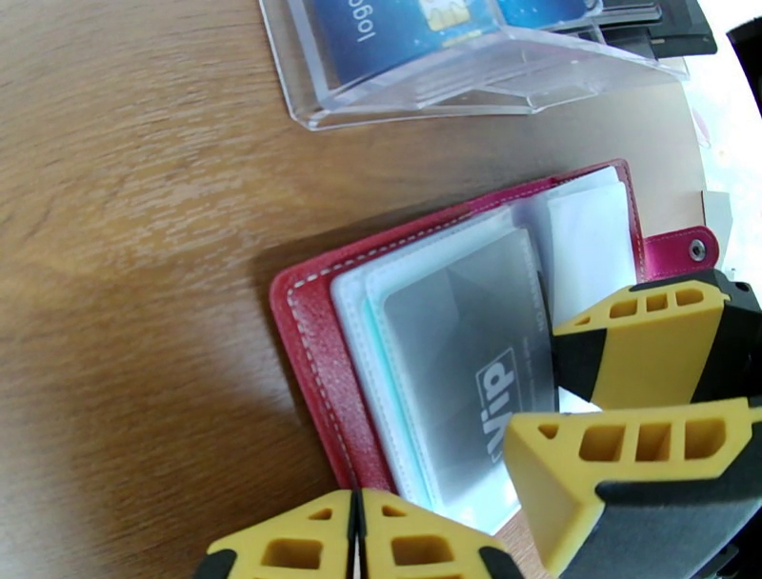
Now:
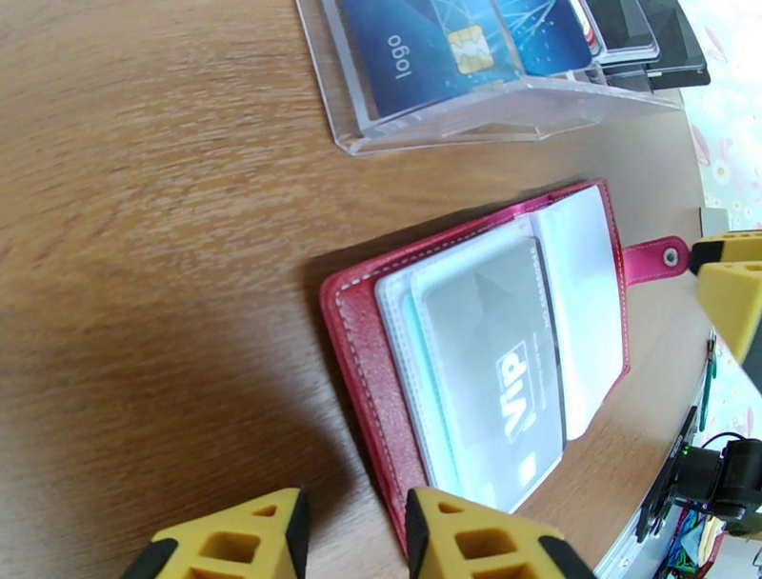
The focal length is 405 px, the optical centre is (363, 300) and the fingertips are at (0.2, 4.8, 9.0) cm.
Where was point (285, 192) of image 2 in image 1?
[233, 176]
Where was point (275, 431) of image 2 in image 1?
[231, 445]
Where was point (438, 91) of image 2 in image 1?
[405, 51]
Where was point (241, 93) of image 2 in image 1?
[184, 70]
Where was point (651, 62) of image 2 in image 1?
[652, 25]
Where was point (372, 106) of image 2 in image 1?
[333, 74]
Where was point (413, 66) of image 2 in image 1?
[377, 26]
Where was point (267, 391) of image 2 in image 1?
[217, 402]
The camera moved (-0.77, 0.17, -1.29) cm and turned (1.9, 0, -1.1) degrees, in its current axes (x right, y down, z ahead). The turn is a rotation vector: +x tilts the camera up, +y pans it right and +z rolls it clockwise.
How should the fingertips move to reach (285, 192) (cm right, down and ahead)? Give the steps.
Same point in image 1: (233, 176)
Lens distortion: too large to triangulate
Estimated depth ≈ 8.7 cm
Right of the camera ≈ -1.8 cm
Down from the camera ≈ -2.4 cm
Offset = (right, down, depth) - fingertips = (-1.8, -2.4, 8.7) - (0.2, 4.8, 9.0) = (-2.0, -7.2, -0.3) cm
Between the fingers? no
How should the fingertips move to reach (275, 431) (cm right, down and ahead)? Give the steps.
Same point in image 1: (231, 445)
Lens distortion: too large to triangulate
Estimated depth ≈ 8.8 cm
Right of the camera ≈ -2.0 cm
Down from the camera ≈ 3.0 cm
Offset = (right, down, depth) - fingertips = (-2.0, 3.0, 8.8) - (0.2, 4.8, 9.0) = (-2.2, -1.8, -0.2) cm
Between the fingers? maybe
